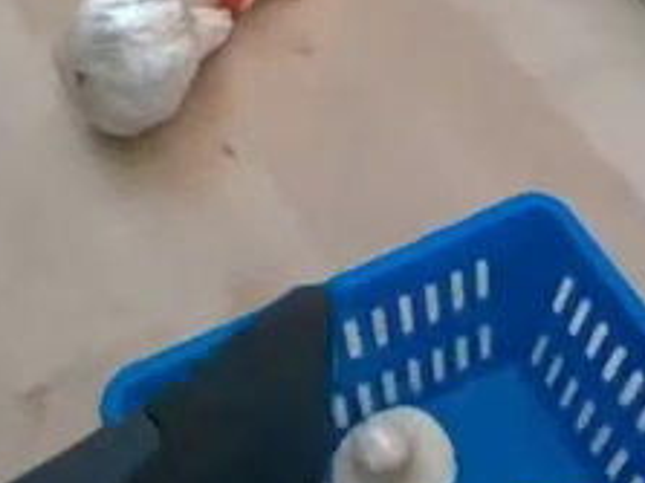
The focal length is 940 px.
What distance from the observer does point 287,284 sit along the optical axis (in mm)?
280

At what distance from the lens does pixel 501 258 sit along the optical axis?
22.5 cm

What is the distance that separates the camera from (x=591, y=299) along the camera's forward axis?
212 millimetres

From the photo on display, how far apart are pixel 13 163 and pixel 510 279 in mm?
173

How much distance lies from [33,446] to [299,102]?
0.136m

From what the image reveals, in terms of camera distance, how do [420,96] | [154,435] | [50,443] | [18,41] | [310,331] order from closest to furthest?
1. [154,435]
2. [310,331]
3. [50,443]
4. [420,96]
5. [18,41]

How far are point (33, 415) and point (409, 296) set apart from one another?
0.365 feet

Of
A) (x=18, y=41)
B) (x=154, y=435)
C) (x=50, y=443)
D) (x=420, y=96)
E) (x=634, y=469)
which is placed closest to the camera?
(x=154, y=435)

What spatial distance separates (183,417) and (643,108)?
270 millimetres

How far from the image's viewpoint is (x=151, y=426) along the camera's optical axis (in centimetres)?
7.3

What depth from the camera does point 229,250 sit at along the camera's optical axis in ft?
0.947

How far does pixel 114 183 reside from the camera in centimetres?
30.7

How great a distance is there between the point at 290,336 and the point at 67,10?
11.64 inches

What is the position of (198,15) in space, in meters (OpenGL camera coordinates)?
(-0.043, 0.079, -0.327)

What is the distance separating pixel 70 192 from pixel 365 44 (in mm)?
113

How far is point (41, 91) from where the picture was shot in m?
0.333

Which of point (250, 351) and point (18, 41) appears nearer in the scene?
point (250, 351)

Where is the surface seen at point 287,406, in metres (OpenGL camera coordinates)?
(-0.003, -0.014, -0.080)

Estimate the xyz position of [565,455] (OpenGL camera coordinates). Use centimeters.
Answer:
(6.3, -5.5, -24.1)

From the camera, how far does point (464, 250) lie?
21.8 centimetres

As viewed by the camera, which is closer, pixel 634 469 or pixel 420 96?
pixel 634 469

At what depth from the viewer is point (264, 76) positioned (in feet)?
1.078
